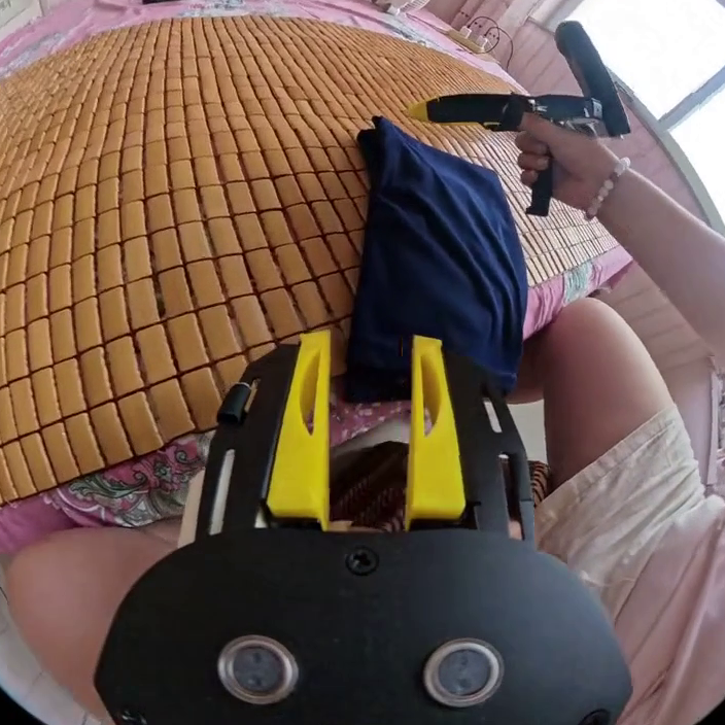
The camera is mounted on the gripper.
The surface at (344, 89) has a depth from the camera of 0.38 metres.
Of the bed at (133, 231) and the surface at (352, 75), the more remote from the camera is the surface at (352, 75).
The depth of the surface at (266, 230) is 0.27 metres.
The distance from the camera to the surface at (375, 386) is 0.27 metres.
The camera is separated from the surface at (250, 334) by 0.24 metres.
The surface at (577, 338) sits 0.42 metres from the camera.
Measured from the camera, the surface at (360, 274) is 0.28 metres away.
